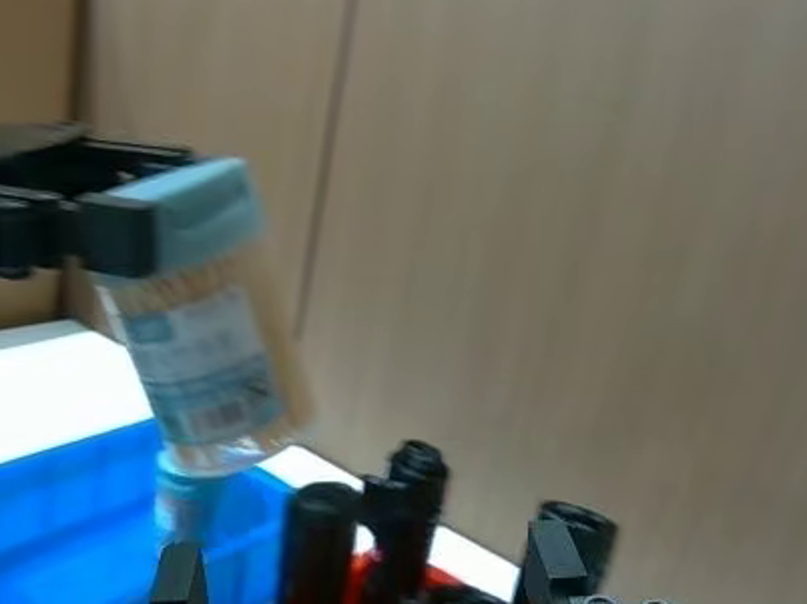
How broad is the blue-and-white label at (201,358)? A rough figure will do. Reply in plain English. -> Something like 34 millimeters.
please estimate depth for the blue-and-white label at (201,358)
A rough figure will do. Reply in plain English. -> Around 210 millimeters.
